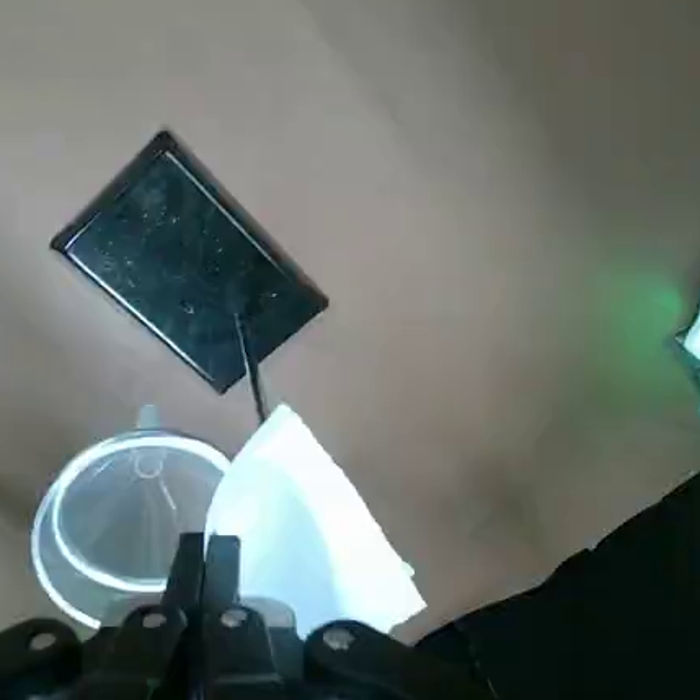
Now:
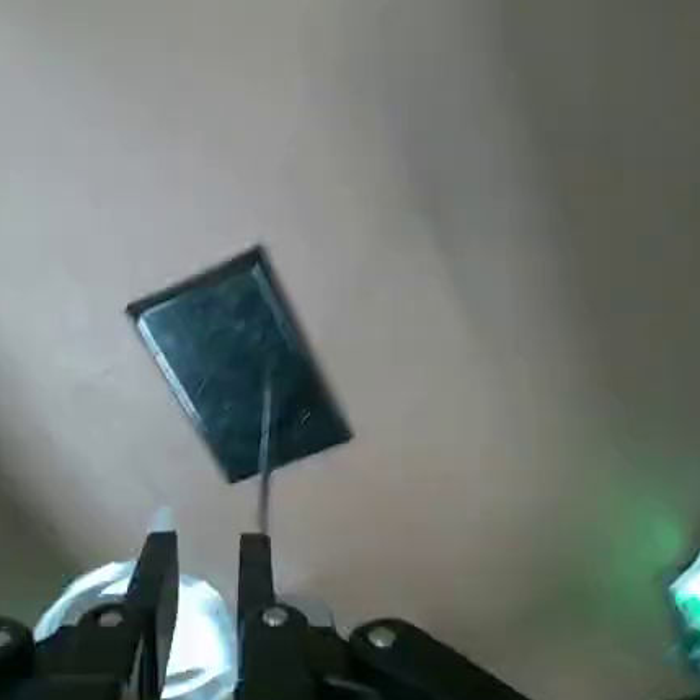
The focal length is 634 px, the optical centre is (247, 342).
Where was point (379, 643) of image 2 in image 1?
on the gripper
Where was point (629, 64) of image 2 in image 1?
out of view
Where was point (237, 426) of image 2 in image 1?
[208, 328]
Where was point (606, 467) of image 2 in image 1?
[587, 246]
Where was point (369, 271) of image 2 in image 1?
[284, 119]
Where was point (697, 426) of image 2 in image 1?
[664, 173]
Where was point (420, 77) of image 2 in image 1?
out of view
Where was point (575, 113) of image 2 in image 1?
out of view
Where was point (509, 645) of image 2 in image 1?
[547, 456]
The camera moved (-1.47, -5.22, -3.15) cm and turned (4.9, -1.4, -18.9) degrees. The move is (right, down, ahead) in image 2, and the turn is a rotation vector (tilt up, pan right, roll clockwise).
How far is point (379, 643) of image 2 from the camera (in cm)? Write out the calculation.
In image 1: it moves with the camera, so can't triangulate
Depth by eye ≈ 10.0 cm
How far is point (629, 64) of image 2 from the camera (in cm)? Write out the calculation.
In image 1: out of view, so can't triangulate
Depth by eye ≈ 47.0 cm
